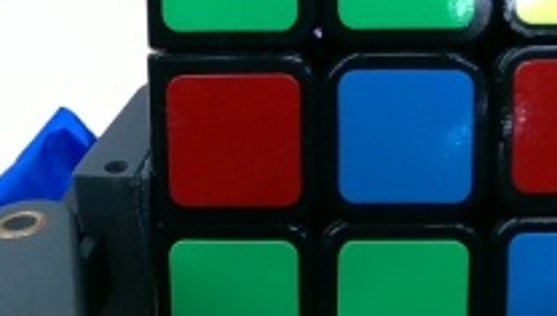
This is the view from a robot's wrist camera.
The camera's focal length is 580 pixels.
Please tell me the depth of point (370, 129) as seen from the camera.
6.7 centimeters
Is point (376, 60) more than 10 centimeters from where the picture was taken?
no
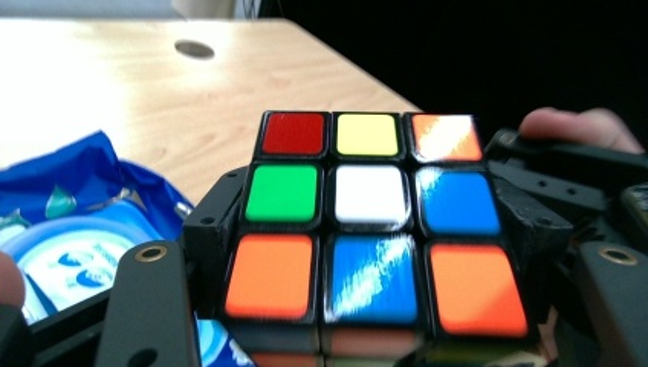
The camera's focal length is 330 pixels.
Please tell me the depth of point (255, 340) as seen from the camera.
6.9 centimeters
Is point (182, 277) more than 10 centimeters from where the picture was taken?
no
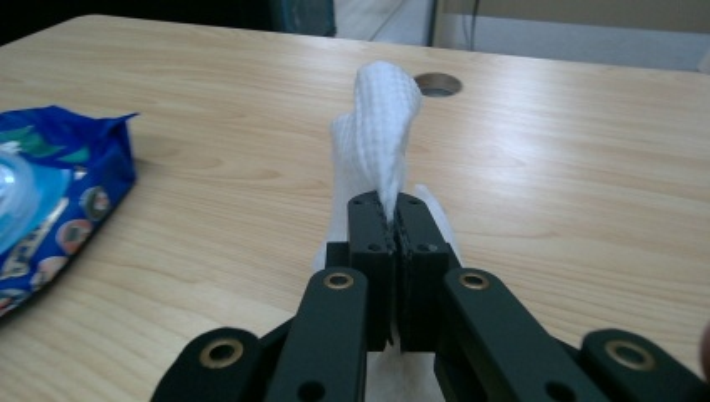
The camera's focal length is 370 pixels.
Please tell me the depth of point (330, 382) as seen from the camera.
4.8 centimeters
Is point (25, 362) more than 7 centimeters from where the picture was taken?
yes
